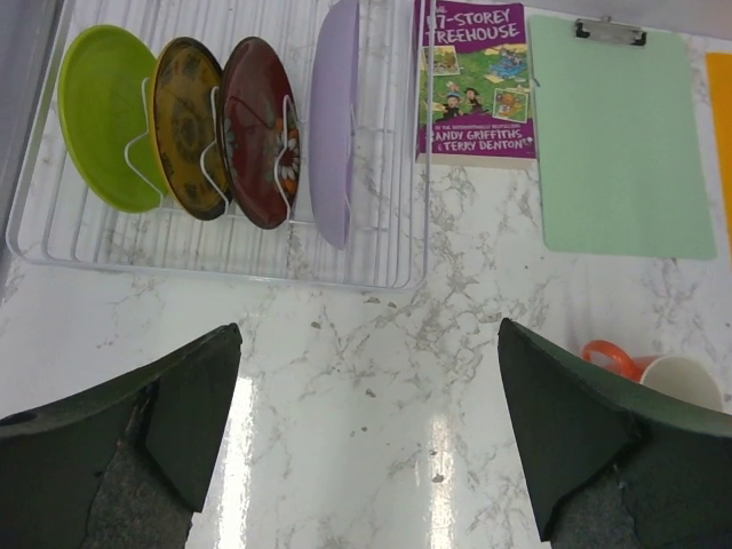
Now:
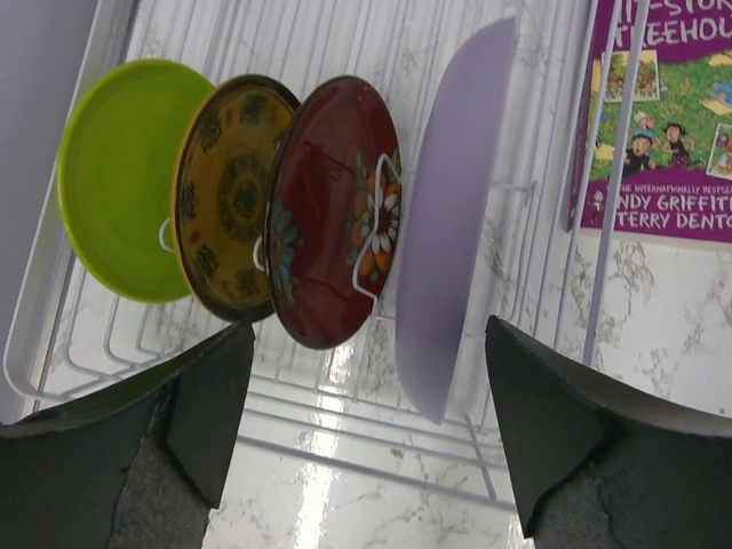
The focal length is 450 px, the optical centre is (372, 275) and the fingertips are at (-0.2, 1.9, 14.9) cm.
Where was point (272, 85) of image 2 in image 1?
[202, 49]
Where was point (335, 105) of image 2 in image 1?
[248, 59]
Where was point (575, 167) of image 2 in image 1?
[415, 117]
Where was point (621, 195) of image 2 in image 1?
[445, 132]
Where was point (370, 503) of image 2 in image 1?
[299, 366]
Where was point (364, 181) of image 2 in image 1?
[272, 123]
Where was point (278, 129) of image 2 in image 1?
[207, 86]
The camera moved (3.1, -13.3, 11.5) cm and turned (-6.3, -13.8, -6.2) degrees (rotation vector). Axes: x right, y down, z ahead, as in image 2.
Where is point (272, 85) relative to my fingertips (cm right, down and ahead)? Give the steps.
In image 1: (202, 49)
Lens distortion: small
Without the rotation = (202, 49) rotated by (6.3, 13.8, 6.2) degrees = (338, -14)
Disparity in y = -14 - 85 = -99 px
Pixels from centre = -14 - 275 = -289 px
Depth = (focal length * move down - pixels from centre * move ahead) / disparity = (450 * (-13.3) - (-289) * 11.5) / (-99) = (-5985 - (-3323.5)) / (-99) = -2661.5 / (-99) = 26.9 cm
Right of the camera = (x - centre x) * depth / focal length = (272 - 372) * 26.9 / 450 = -6.0 cm
Down from the camera = (y - centre y) * depth / focal length = (85 - 275) * 26.9 / 450 = -11.4 cm
Offset = (right, down, depth) - fingertips = (-6.0, -11.4, 26.9) - (-0.2, 1.9, 14.9) = (-5.8, -13.3, 12.0) cm
Would closing now pinch that exact spot? no
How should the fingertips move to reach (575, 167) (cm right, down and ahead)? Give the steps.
In image 1: (415, 117)
Lens distortion: small
Without the rotation = (415, 117) rotated by (6.3, 13.8, 6.2) degrees = (556, 60)
Disparity in y = 60 - 167 = -107 px
Pixels from centre = 60 - 275 = -215 px
Depth = (focal length * move down - pixels from centre * move ahead) / disparity = (450 * (-13.3) - (-215) * 11.5) / (-107) = (-5985 - (-2472.5)) / (-107) = -3512.5 / (-107) = 32.8 cm
Right of the camera: about 15.0 cm
Down from the camera: about -8.0 cm
Offset = (right, down, depth) - fingertips = (15.0, -8.0, 32.8) - (-0.2, 1.9, 14.9) = (15.2, -9.9, 17.9) cm
Would closing now pinch that exact spot? no
